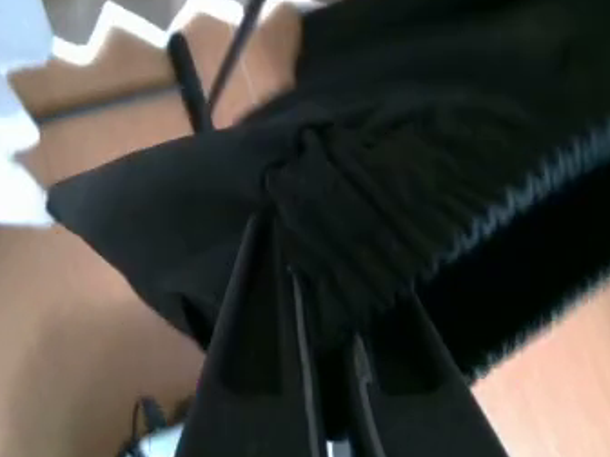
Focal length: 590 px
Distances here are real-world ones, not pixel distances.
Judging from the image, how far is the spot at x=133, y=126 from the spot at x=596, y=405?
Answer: 126cm
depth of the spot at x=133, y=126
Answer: About 122cm from the camera.
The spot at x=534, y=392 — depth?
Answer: Roughly 142cm from the viewpoint.
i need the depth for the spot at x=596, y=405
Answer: 147cm or so.
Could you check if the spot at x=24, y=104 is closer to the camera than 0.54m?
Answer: No
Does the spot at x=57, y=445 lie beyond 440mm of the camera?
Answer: Yes
